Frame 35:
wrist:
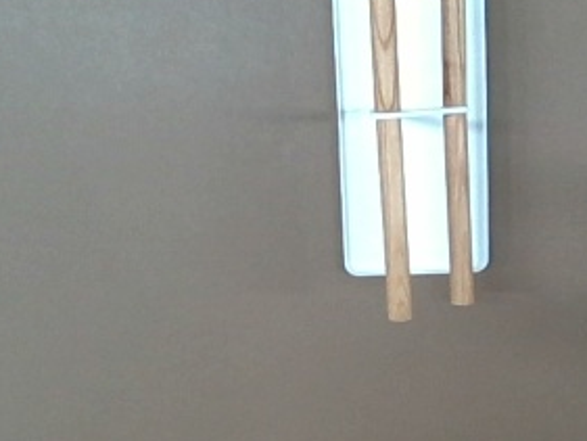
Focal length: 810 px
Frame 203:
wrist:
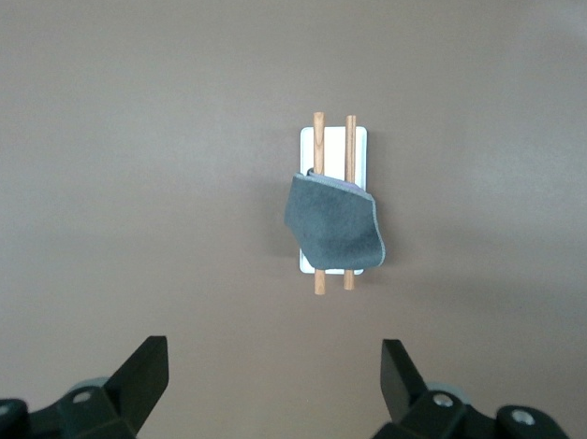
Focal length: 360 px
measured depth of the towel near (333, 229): 48.0 cm
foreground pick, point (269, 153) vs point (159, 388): point (159, 388)
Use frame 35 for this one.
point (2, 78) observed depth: 61.0 cm
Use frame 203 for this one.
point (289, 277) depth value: 61.9 cm
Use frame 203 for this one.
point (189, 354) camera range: 65.3 cm
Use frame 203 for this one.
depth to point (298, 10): 57.8 cm
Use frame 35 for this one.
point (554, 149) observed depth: 56.8 cm
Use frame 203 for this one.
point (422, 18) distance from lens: 55.7 cm
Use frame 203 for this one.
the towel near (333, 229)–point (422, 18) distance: 36.5 cm
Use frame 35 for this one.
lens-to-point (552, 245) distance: 57.8 cm
